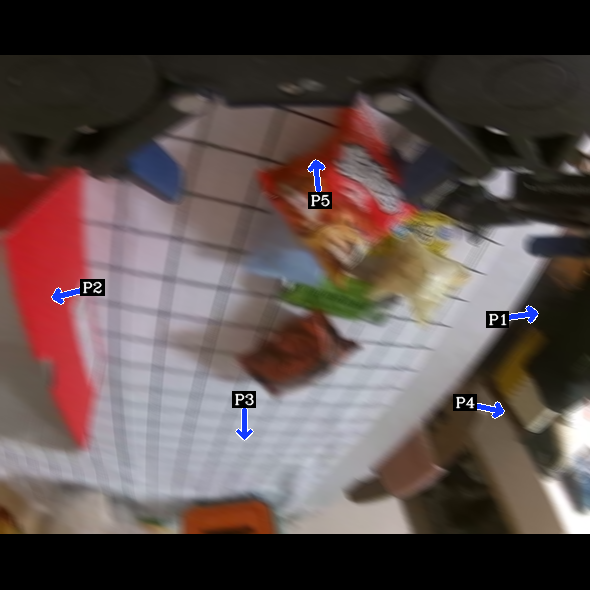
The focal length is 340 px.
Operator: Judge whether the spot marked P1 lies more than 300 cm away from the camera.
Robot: nope
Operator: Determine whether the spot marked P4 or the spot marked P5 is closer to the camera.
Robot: the spot marked P5
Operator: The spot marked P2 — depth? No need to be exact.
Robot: around 18 cm
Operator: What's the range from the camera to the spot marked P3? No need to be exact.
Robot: around 44 cm
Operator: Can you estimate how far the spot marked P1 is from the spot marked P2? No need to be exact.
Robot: around 191 cm
